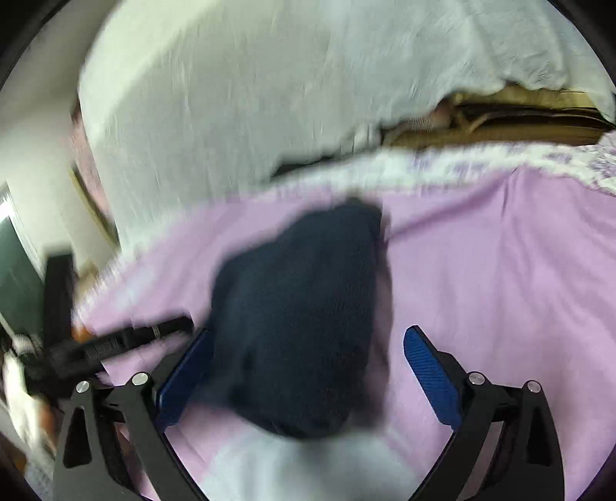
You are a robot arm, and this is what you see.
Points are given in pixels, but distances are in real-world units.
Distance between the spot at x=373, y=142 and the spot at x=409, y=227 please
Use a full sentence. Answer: The 3D distance between the spot at x=373, y=142 and the spot at x=409, y=227 comes to 32.4cm.
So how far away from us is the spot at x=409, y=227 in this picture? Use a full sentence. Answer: The spot at x=409, y=227 has a depth from the camera of 24.2cm.
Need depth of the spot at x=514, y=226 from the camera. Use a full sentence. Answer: The distance from the camera to the spot at x=514, y=226 is 16.7cm.
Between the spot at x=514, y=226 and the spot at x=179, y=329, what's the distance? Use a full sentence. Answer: From the spot at x=514, y=226 to the spot at x=179, y=329 it is 31.2cm.
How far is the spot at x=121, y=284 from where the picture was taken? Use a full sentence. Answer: Seen from the camera, the spot at x=121, y=284 lies at a depth of 55.8cm.
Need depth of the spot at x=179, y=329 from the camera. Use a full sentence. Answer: The camera's distance to the spot at x=179, y=329 comes out to 16.0cm.
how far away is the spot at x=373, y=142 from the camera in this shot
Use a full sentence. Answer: The distance between the lens and the spot at x=373, y=142 is 47.1cm.
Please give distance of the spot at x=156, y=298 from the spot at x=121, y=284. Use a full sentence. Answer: Between the spot at x=156, y=298 and the spot at x=121, y=284, the distance is 35.3cm.
